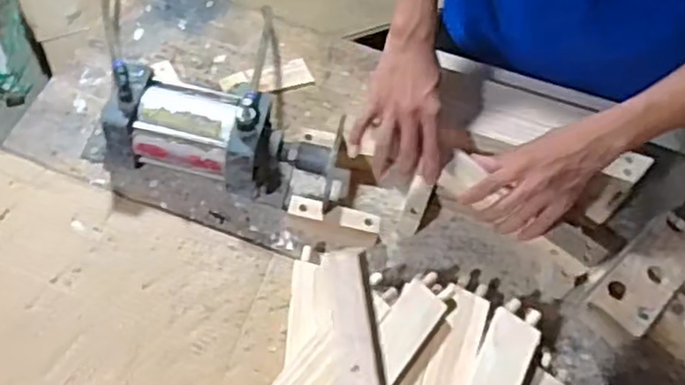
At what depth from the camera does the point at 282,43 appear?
0.994m

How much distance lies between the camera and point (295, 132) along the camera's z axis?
2.995 ft

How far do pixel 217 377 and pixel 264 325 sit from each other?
0.074 metres

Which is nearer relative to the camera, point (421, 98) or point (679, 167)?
point (421, 98)

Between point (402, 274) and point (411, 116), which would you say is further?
point (402, 274)

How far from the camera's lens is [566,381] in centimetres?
80.1

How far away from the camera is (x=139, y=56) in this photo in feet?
3.082

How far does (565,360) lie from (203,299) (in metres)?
0.402

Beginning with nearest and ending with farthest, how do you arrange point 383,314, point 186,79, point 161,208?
1. point 383,314
2. point 161,208
3. point 186,79

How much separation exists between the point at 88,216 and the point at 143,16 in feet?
1.153

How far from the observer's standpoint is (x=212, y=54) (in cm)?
96.5

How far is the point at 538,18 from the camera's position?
0.903 meters

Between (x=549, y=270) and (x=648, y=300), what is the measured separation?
112 mm

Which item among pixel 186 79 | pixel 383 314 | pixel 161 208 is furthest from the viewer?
pixel 186 79

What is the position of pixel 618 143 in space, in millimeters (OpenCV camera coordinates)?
(280, -53, 758)

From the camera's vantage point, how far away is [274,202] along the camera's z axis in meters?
0.848

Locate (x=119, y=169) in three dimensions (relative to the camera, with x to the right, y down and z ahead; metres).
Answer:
(-0.282, -0.028, 0.840)

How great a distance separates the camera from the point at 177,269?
0.774 m

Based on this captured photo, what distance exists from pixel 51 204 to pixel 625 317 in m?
0.639

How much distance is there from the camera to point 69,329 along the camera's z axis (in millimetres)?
718

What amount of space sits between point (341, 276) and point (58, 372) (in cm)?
46.5

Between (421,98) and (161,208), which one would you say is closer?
(421,98)

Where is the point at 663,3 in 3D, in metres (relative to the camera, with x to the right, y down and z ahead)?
(0.346, -0.208, 0.799)
